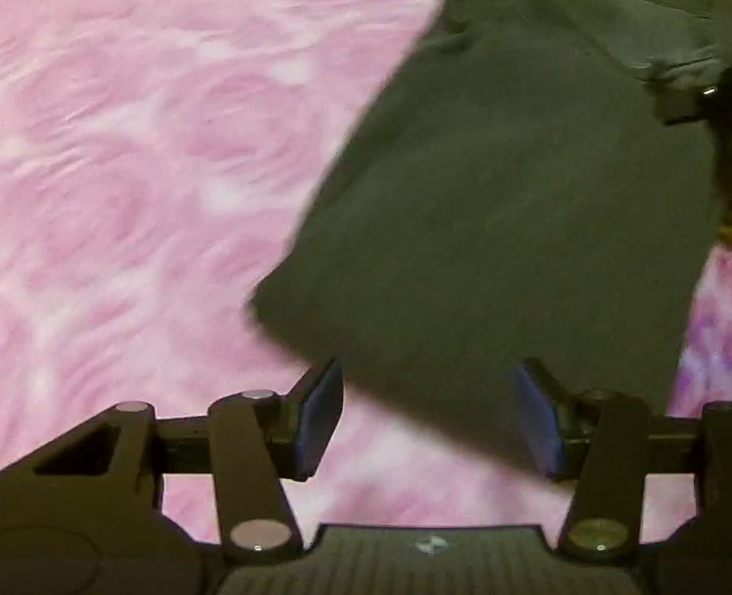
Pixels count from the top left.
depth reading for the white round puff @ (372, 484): No white round puff visible
